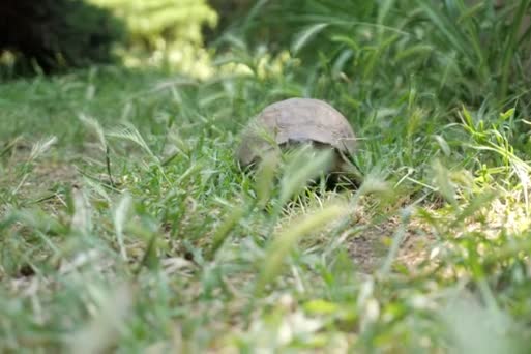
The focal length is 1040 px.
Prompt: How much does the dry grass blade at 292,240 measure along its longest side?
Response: 8.7 centimetres.

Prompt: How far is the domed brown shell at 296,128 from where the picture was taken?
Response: 112.3 centimetres.

